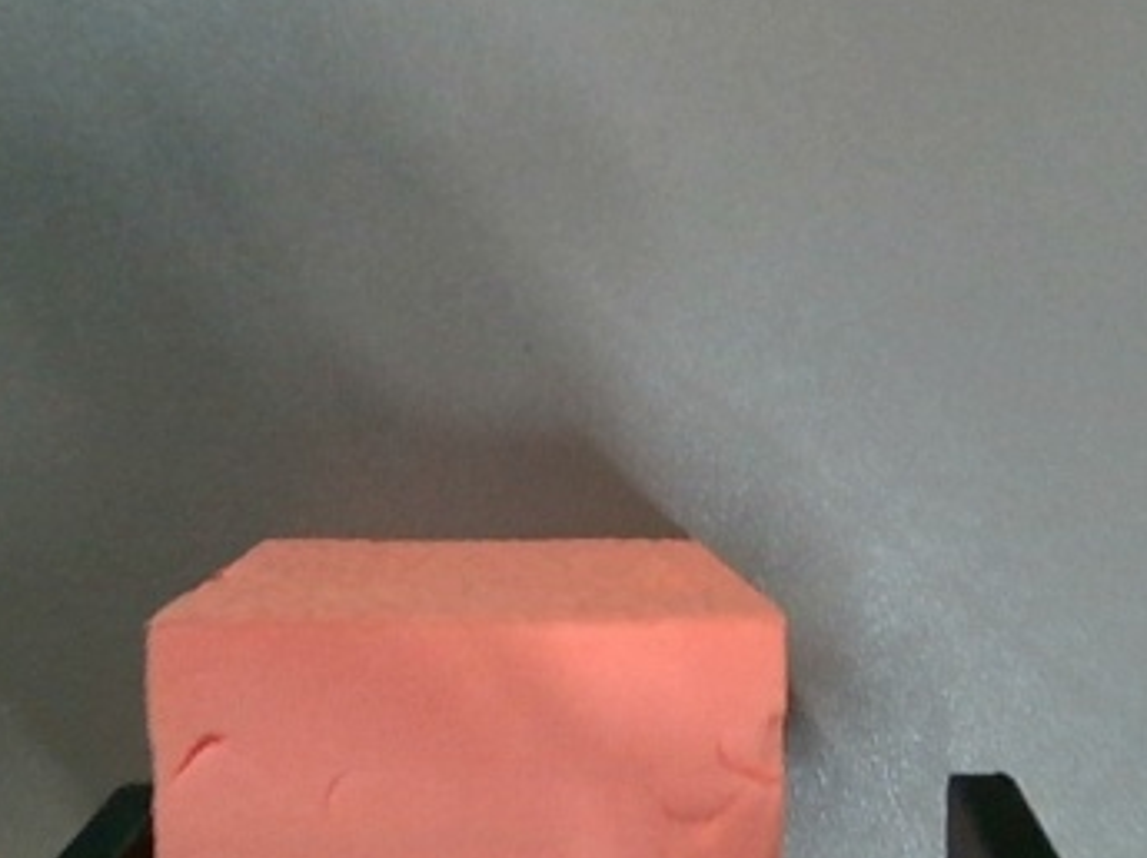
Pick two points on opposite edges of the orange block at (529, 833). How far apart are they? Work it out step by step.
Actual size ≈ 5.7 cm
Opposite edges: (157, 833), (779, 833)
Size in pixels = 779 - 157 = 622 px
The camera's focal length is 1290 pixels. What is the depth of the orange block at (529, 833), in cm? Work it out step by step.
Depth = focal length * actual size / size in pixels = 1290 * 5.7 / 622 = 11.8 cm
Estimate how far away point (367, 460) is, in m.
0.18
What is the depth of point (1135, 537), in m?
0.19
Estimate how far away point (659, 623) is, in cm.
12.2
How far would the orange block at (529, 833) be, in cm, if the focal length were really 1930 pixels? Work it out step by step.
Depth = focal length * actual size / size in pixels = 1930 * 5.7 / 622 = 17.7 cm
